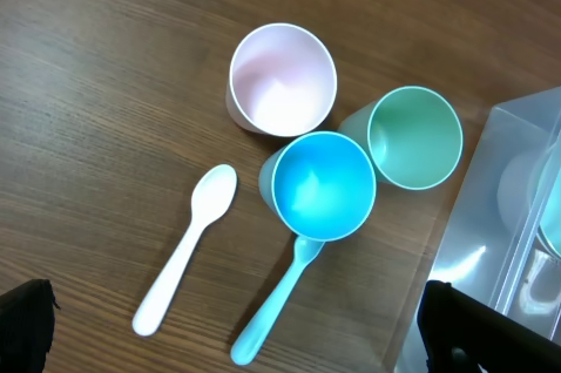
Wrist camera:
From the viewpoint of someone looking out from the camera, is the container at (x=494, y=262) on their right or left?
Right
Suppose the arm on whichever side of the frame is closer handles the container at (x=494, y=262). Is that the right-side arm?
Yes
